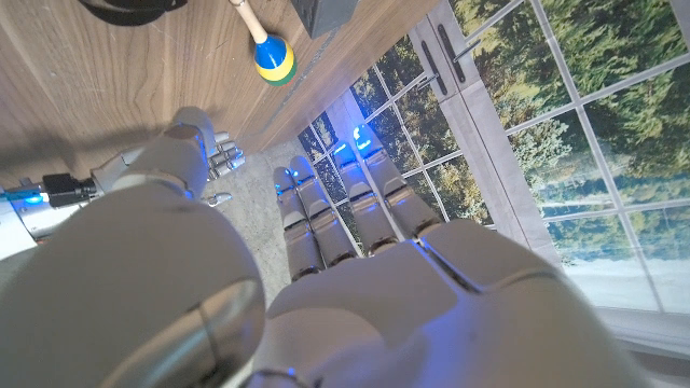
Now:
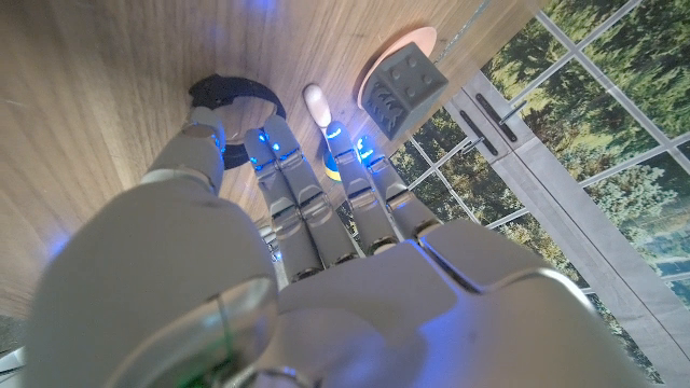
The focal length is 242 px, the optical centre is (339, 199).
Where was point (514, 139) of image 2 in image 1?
[463, 80]
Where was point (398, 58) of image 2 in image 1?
out of view
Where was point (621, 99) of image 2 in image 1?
[555, 51]
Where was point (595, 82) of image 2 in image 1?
[539, 29]
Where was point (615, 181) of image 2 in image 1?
[531, 132]
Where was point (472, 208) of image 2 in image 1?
[418, 146]
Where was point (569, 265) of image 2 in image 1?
[483, 205]
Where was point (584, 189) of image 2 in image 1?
[508, 137]
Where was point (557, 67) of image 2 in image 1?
[513, 6]
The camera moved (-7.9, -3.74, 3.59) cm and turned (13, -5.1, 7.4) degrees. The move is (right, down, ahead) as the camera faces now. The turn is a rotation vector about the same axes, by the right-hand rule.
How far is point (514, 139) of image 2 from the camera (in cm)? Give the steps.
Same point in image 1: (463, 80)
Lens distortion: small, but non-square pixels can throw off triangulation
Depth ~ 51.4 cm
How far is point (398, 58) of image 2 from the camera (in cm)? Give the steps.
Same point in image 1: out of view, so can't triangulate
Depth ~ 23.0 cm
